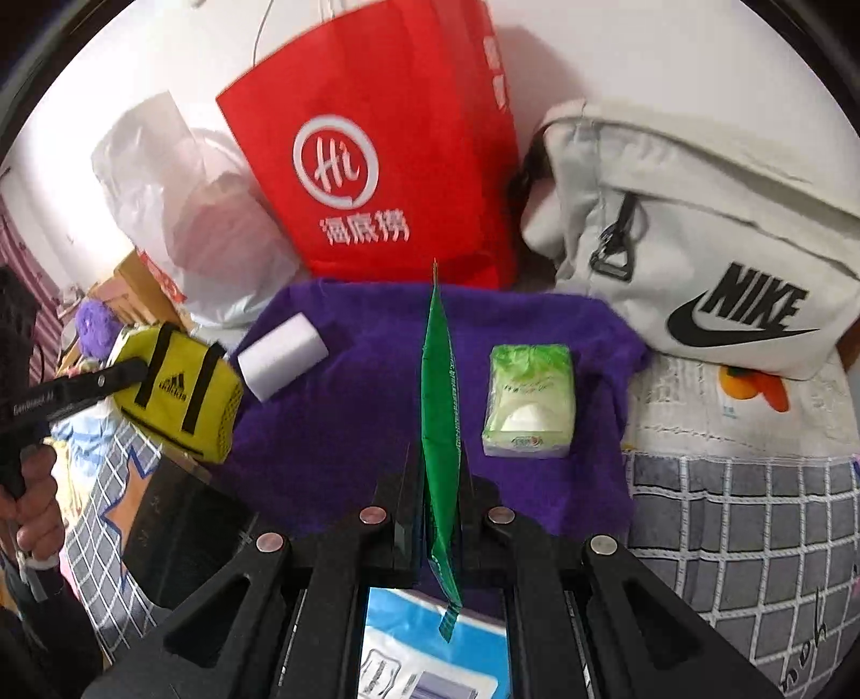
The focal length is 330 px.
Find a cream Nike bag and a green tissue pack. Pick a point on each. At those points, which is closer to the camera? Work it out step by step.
Cream Nike bag: pixel (699, 242), depth ~ 14.8 cm
Green tissue pack: pixel (530, 401), depth ~ 19.3 cm
Depths: 14.8 < 19.3
Closer to the camera: cream Nike bag
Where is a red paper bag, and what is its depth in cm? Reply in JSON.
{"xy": [375, 161], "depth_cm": 20.6}
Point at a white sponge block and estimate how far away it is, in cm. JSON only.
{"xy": [282, 354], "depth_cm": 27.0}
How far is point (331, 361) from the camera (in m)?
0.295
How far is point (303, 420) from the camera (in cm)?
26.0
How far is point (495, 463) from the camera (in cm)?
20.1
